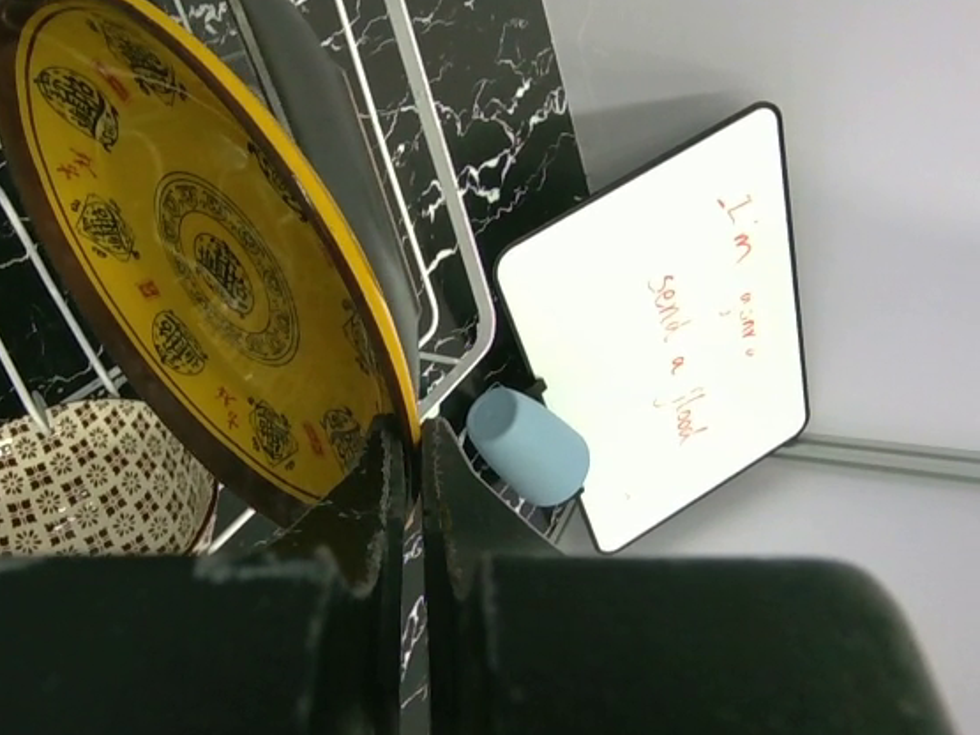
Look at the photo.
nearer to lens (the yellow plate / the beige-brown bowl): the yellow plate
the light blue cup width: 6.9 cm
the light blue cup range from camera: 56.5 cm
